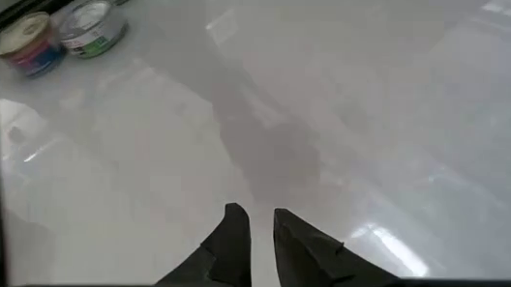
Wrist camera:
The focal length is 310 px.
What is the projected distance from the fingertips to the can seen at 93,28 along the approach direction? Roughly 31.7 centimetres.
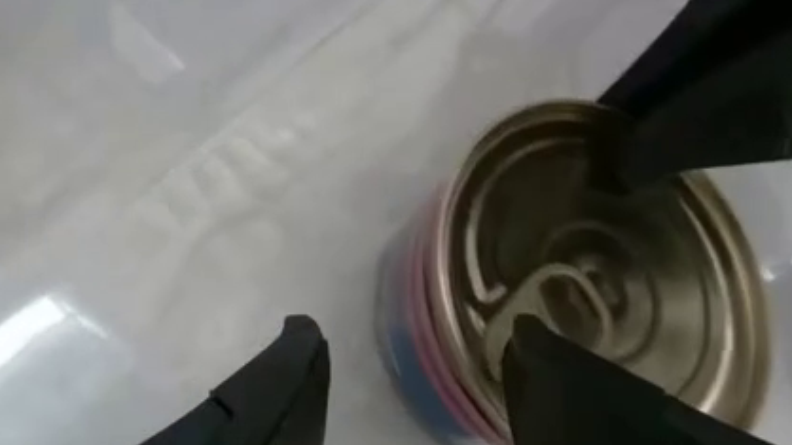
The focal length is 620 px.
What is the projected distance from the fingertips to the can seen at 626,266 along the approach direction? Roughly 3.7 centimetres.
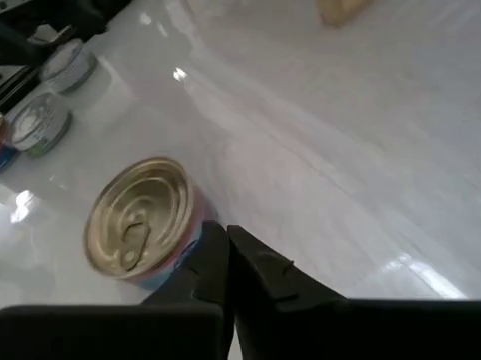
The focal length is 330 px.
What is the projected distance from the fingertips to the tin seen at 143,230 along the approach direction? Roughly 8.4 centimetres.
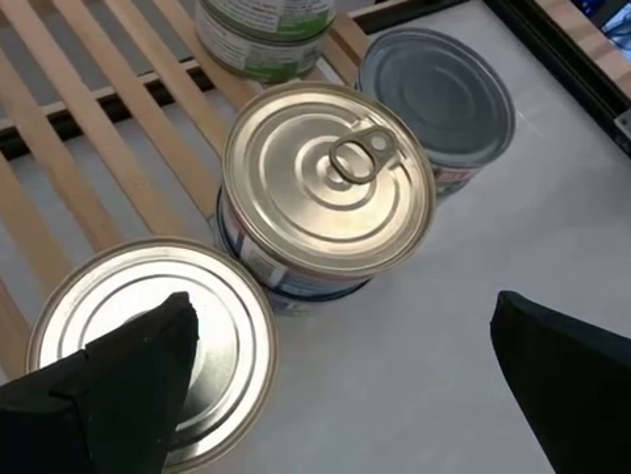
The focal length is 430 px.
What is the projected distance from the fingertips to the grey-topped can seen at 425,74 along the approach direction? Roughly 14.1 centimetres.
